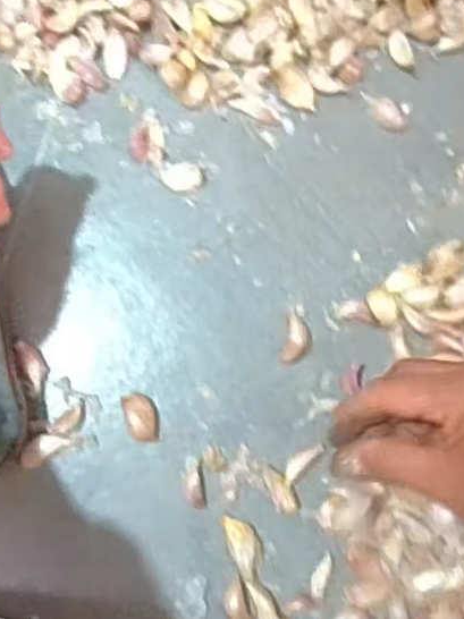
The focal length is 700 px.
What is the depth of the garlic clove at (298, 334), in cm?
42.5
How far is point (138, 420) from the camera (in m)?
0.412
